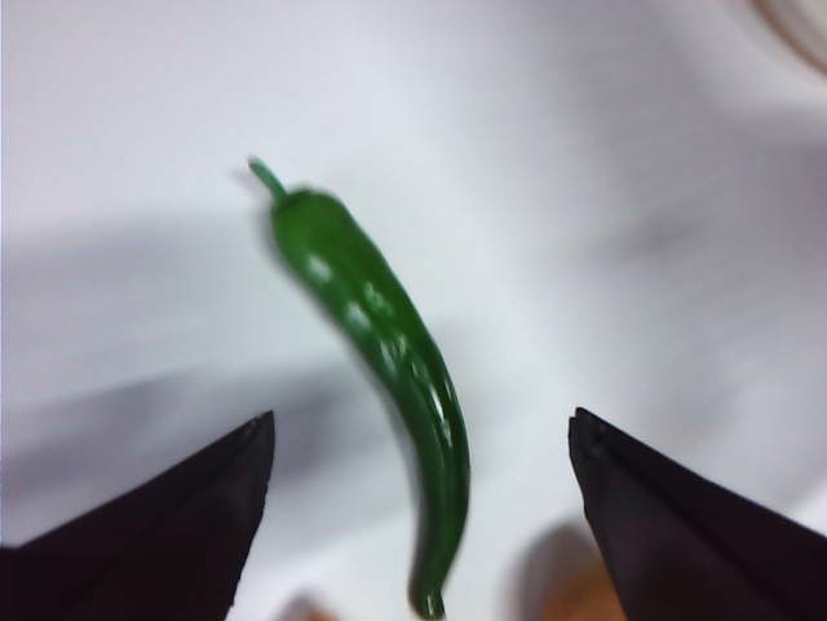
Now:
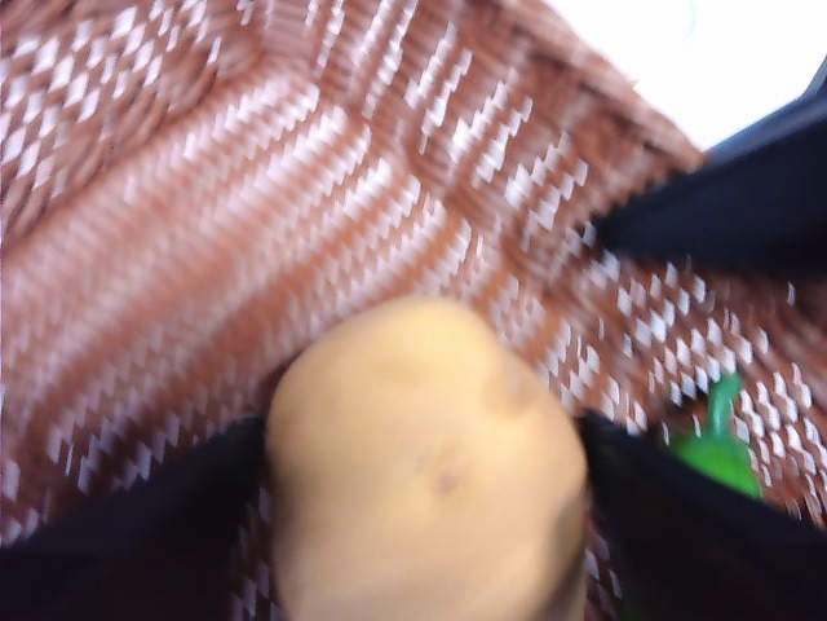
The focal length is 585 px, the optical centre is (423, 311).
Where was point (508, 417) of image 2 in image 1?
out of view
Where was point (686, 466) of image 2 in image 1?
on the gripper
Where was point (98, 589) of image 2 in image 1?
on the gripper
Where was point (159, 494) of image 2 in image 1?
on the gripper
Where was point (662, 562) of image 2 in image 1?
on the gripper
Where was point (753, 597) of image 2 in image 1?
on the gripper
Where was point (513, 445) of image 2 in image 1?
out of view
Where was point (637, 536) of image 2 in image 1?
on the gripper
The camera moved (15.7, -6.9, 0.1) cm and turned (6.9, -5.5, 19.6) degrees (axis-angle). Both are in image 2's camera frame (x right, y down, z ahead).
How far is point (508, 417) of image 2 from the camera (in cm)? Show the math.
In image 1: out of view, so can't triangulate
Depth ≈ 10.4 cm
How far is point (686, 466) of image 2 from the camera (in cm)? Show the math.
In image 1: it moves with the camera, so can't triangulate
Depth ≈ 10.2 cm
